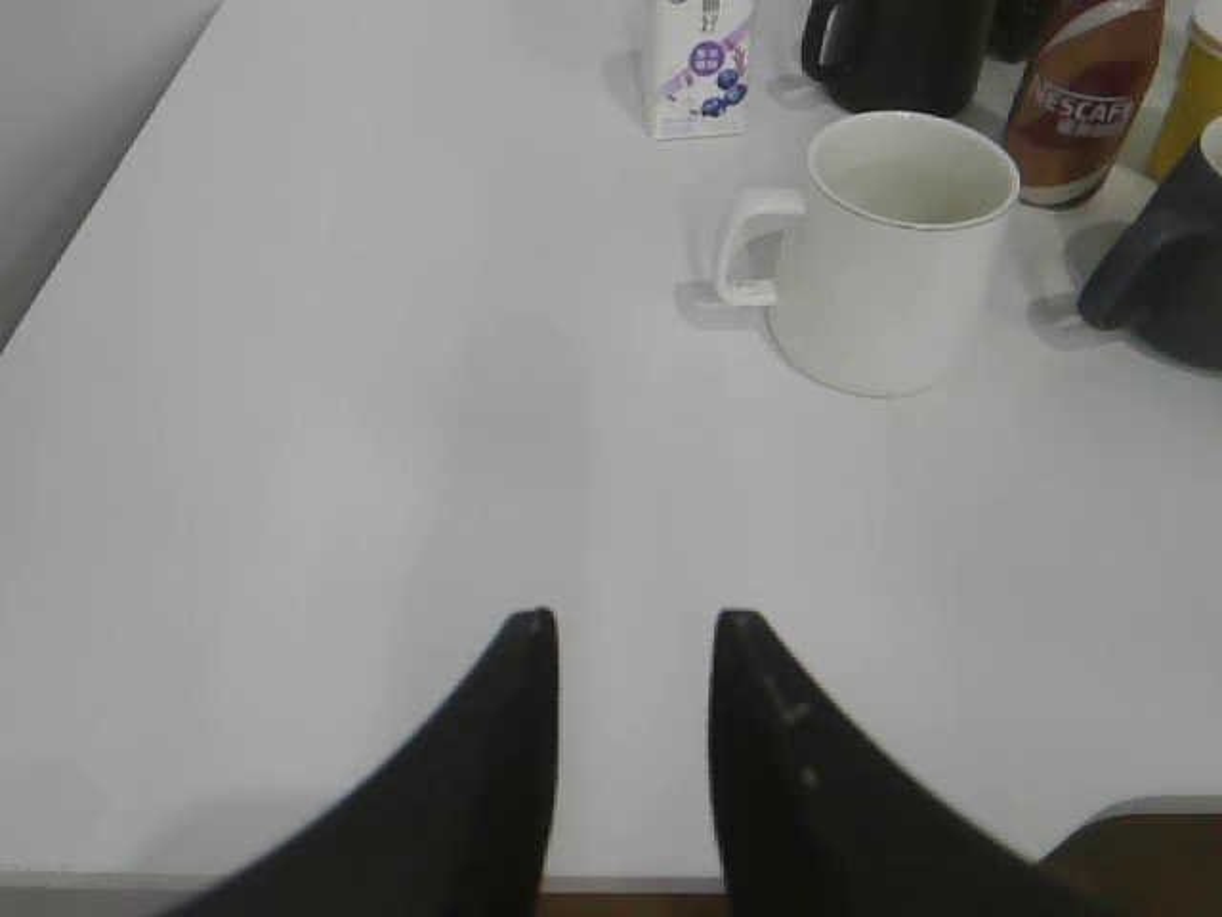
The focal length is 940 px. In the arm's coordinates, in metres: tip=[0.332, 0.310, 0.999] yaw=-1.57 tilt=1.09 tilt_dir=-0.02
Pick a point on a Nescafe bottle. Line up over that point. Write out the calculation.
Nescafe bottle: at (1093, 65)
Where the gripper would land: below the image
Error right in the image: about 0.223 m
Error up in the image: about 0.363 m
Image right, in the arm's axes = (cos(yaw), sin(yaw)) = (cos(-1.57), sin(-1.57)) = (0.001, -1.000)
Image up, in the arm's axes = (-sin(yaw), cos(yaw)) = (1.000, 0.001)
Move = error right * image right + error up * image up = 0.223 * (0.001, -1.000) + 0.363 * (1.000, 0.001) = (0.363, -0.223) m
Target = tip + move = (0.332, 0.310) + (0.363, -0.223) = (0.695, 0.087) m
Distance to move = sqrt(0.363^2 + (-0.223)^2) = 0.426 m
Lined up before moving (within 0.02 m)? 0.426 >= 0.02, so no
